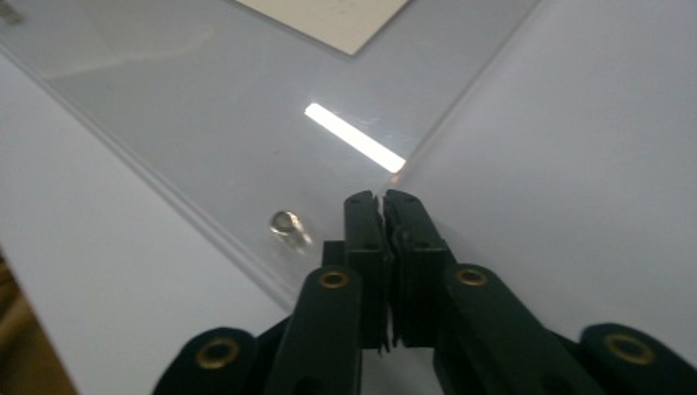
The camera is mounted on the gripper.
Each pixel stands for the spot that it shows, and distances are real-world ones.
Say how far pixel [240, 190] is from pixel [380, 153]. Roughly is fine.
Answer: Roughly 0.07 m.
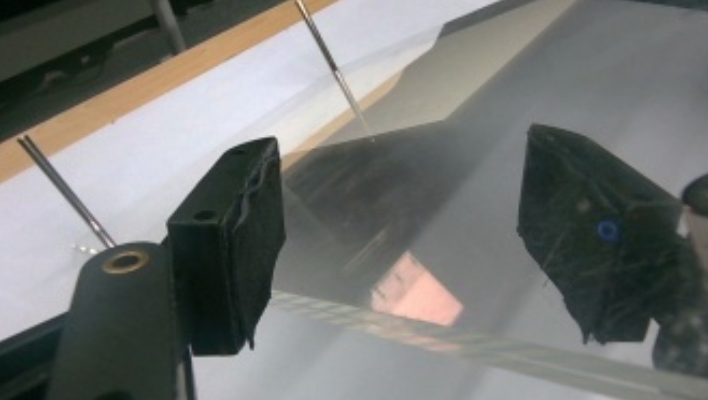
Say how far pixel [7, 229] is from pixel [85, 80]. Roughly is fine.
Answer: Roughly 1.92 m.
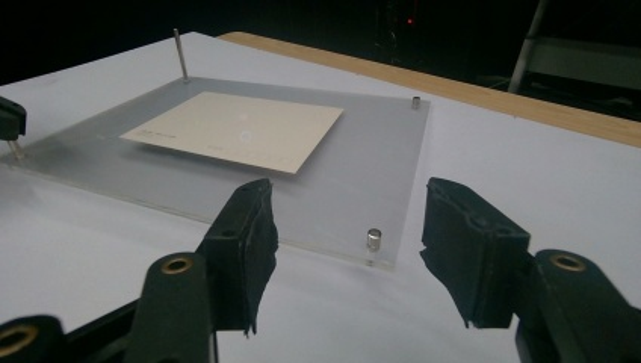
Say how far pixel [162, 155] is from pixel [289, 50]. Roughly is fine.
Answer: Roughly 0.36 m.
